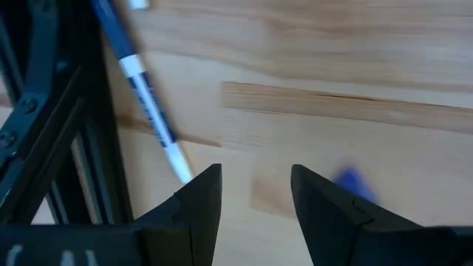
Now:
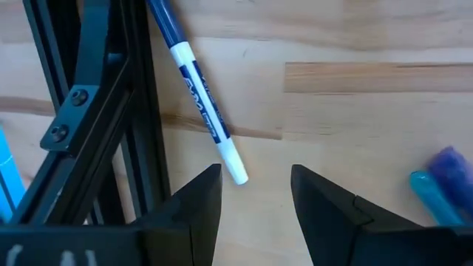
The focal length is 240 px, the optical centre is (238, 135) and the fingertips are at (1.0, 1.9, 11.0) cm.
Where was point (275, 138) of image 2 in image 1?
[215, 145]
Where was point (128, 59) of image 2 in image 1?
[79, 68]
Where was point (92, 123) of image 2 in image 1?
[41, 129]
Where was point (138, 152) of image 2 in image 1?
[93, 149]
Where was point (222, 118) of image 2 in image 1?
[169, 125]
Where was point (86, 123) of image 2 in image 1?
[34, 129]
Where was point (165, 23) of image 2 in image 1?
[114, 37]
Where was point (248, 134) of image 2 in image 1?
[192, 140]
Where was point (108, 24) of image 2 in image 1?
[56, 37]
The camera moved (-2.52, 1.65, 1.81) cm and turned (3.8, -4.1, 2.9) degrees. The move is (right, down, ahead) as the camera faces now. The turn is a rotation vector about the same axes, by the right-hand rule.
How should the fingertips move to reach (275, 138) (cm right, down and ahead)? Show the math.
In image 1: (215, 145)
Lens distortion: small
Corrected for the turn = (215, 145) rotated by (-3.8, 4.1, -2.9) degrees = (233, 162)
Parallax in x = 233 - 275 = -42 px
Pixels from centre = 233 - 238 = -5 px
Depth = (focal length · move right - pixels from centre · move ahead) / parallax = (240 · (-2.52) - (-5) · 1.81) / (-42) = (-604.8 - (-9.05)) / (-42) = -595.75 / (-42) = 14.2 cm
Right of the camera = (x - centre x) · depth / focal length = (275 - 238) · 14.2 / 240 = 2.2 cm
Down from the camera = (y - centre y) · depth / focal length = (138 - 135) · 14.2 / 240 = 0.2 cm
From the fingertips = (right, down, depth) - fingertips = (2.2, 0.2, 14.2) - (1.0, 1.9, 11.0) = (1.2, -1.7, 3.2) cm
Between the fingers? no
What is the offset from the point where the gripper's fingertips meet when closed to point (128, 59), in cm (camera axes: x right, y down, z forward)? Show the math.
In image 1: (79, 68)
Lens distortion: small
Corrected for the turn = (79, 68) rotated by (-3.8, 4.1, -2.9) degrees = (102, 95)
Parallax in y = 95 - 59 = 36 px
Pixels from centre = 95 - 135 = -40 px
Depth = (focal length · move down - pixels from centre · move ahead) / parallax = (240 · 1.65 - (-40) · 1.81) / 36 = (396 - (-72.4)) / 36 = 468.4 / 36 = 13.0 cm
Right of the camera = (x - centre x) · depth / focal length = (128 - 238) · 13.0 / 240 = -6.0 cm
Down from the camera = (y - centre y) · depth / focal length = (59 - 135) · 13.0 / 240 = -4.1 cm
From the fingertips = (right, down, depth) - fingertips = (-6.0, -4.1, 13.0) - (1.0, 1.9, 11.0) = (-7.0, -6.0, 2.0) cm
Between the fingers? no
